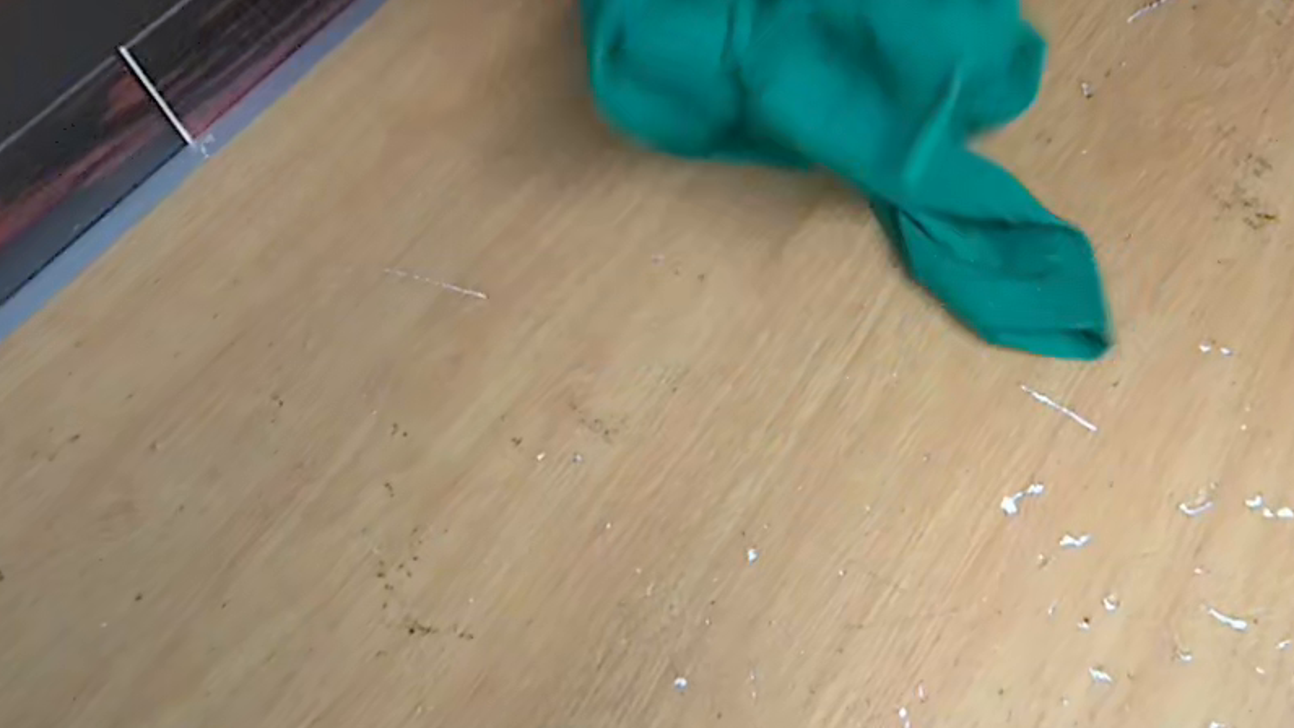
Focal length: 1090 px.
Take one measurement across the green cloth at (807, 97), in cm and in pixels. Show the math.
Real span ~ 17.0 cm
Edge pixels: (625, 134), (1044, 50)
Span in the image = sqrt((1044 - 625)**2 + (134 - 50)**2) = 427 px
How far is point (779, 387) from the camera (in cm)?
41.6
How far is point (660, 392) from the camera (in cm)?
41.9
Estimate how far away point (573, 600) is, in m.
0.38
